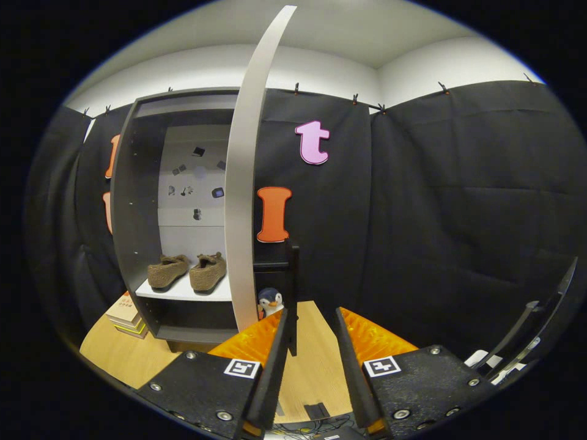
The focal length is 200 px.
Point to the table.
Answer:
[311, 367]

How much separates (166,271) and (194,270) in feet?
0.30

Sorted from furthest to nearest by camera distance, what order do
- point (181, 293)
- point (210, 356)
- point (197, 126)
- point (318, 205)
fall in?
point (318, 205)
point (197, 126)
point (181, 293)
point (210, 356)

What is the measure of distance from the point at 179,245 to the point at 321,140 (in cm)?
88.2

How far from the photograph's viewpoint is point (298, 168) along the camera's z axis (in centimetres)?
96.0

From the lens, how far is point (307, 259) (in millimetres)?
1021

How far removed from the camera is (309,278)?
1.04m

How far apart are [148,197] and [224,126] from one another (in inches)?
16.11

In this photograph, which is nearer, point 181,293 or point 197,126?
point 181,293

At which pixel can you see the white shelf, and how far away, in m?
(182, 292), 0.460 m

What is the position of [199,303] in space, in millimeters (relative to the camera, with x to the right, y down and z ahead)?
(-396, 384, 691)

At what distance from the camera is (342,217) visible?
1048 mm

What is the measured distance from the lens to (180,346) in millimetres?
514

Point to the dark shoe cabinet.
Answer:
(123,201)

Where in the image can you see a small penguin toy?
(270, 301)

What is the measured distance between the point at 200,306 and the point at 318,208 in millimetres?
759

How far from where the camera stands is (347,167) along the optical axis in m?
1.02

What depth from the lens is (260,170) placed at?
36.09 inches

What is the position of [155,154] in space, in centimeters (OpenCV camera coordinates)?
(-49.4, -26.8, 55.2)

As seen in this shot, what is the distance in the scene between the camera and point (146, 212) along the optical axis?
1.763ft

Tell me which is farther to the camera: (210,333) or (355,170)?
(355,170)

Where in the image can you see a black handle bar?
[291,286]
